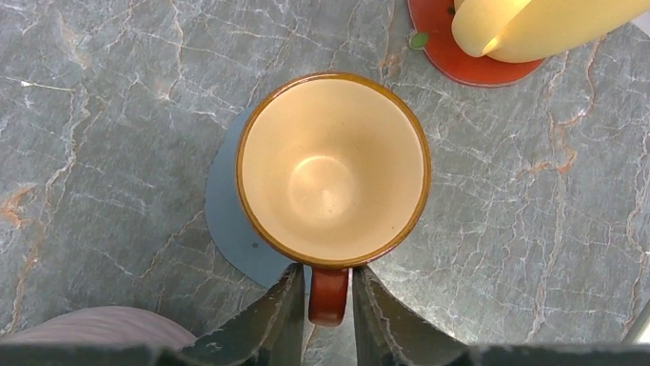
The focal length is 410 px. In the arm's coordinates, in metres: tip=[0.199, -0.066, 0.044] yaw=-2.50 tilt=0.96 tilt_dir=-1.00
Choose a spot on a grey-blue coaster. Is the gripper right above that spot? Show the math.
Grey-blue coaster: pixel (246, 251)
Going straight down, the gripper lands at: (327, 270)
Error right in the image ≈ -0.034 m
Error up in the image ≈ 0.007 m
Image right, in the arm's axes = (cos(yaw), sin(yaw)) = (cos(-2.50), sin(-2.50)) = (-0.801, -0.598)
Image up, in the arm's axes = (-sin(yaw), cos(yaw)) = (0.598, -0.801)
Move = error right * image right + error up * image up = -0.034 * (-0.801, -0.598) + 0.007 * (0.598, -0.801) = (0.031, 0.015) m
New position = tip + move = (0.199, -0.066) + (0.031, 0.015) = (0.230, -0.051) m
Distance to move = sqrt(0.031^2 + 0.015^2) = 0.034 m
Lined up (within 0.02 m)? 0.034 >= 0.02, so no
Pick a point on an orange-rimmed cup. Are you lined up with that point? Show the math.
Orange-rimmed cup: pixel (332, 153)
Going straight down, the gripper lands at: (327, 270)
Error right in the image ≈ 0.000 m
Error up in the image ≈ 0.039 m
Image right, in the arm's axes = (cos(yaw), sin(yaw)) = (cos(-2.50), sin(-2.50)) = (-0.801, -0.598)
Image up, in the arm's axes = (-sin(yaw), cos(yaw)) = (0.598, -0.801)
Move = error right * image right + error up * image up = 0.000 * (-0.801, -0.598) + 0.039 * (0.598, -0.801) = (0.023, -0.031) m
New position = tip + move = (0.199, -0.066) + (0.023, -0.031) = (0.222, -0.097) m
Distance to move = sqrt(0.023^2 + (-0.031)^2) = 0.039 m
Lined up (within 0.02 m)? 0.039 >= 0.02, so no
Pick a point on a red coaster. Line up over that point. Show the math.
Red coaster: pixel (483, 71)
Going straight down, the gripper lands at: (327, 270)
Error right in the image ≈ 0.079 m
Error up in the image ≈ 0.094 m
Image right, in the arm's axes = (cos(yaw), sin(yaw)) = (cos(-2.50), sin(-2.50)) = (-0.801, -0.598)
Image up, in the arm's axes = (-sin(yaw), cos(yaw)) = (0.598, -0.801)
Move = error right * image right + error up * image up = 0.079 * (-0.801, -0.598) + 0.094 * (0.598, -0.801) = (-0.007, -0.123) m
New position = tip + move = (0.199, -0.066) + (-0.007, -0.123) = (0.192, -0.189) m
Distance to move = sqrt((-0.007)^2 + (-0.123)^2) = 0.123 m
Lined up to begin with (within 0.02 m)? 0.123 >= 0.02, so no
